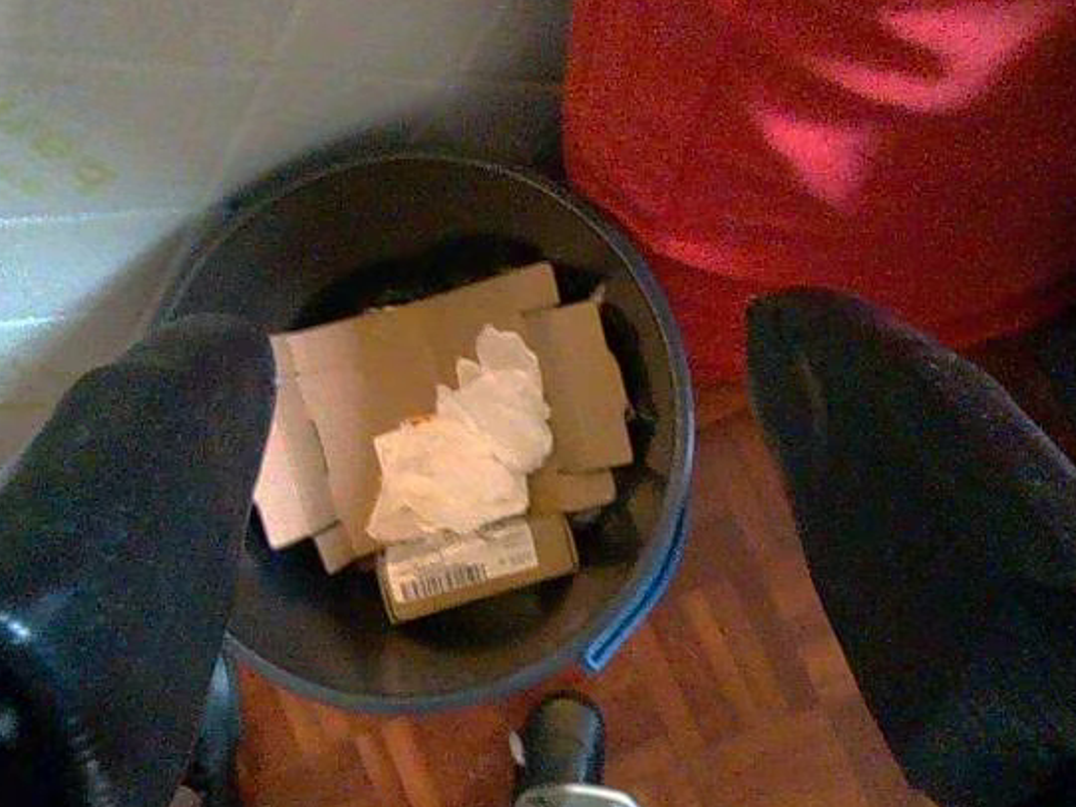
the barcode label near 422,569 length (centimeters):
9.6
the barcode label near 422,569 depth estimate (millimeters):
505
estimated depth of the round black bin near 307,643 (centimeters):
45.3
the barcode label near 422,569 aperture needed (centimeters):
3.3
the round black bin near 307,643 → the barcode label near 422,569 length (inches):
3.4
